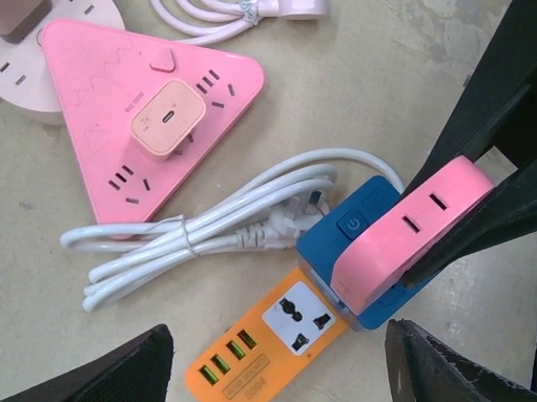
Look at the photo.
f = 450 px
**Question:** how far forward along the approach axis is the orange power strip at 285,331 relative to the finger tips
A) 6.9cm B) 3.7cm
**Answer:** A

